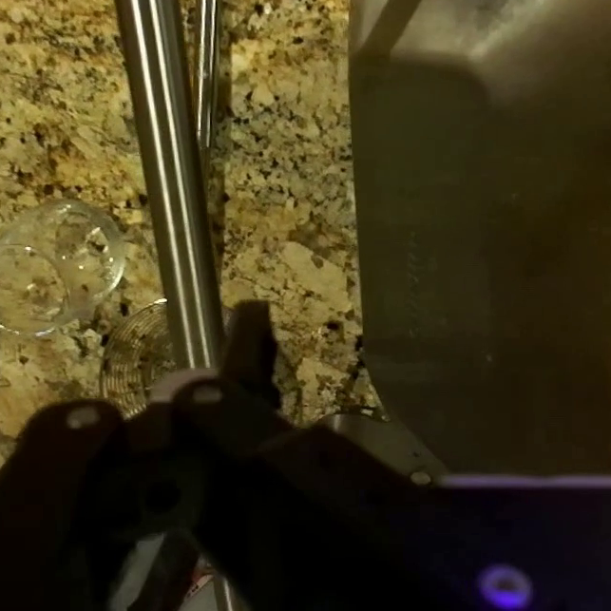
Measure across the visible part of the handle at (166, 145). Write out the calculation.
True size ≈ 1.8 cm
Opposite edges: (140, 149), (197, 141)
Size in the image = √((197 − 140)² + (149 − 141)²) = 58 px
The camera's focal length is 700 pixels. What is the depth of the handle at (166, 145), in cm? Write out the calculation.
Depth = focal length × true size / size in the image = 700 × 1.8 / 58 = 21.7 cm
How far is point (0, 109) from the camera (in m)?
0.537
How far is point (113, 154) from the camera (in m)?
0.540
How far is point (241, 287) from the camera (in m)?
0.570
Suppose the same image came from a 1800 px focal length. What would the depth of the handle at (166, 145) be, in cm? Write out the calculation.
Depth = focal length × true size / size in the image = 1800 × 1.8 / 58 = 55.9 cm
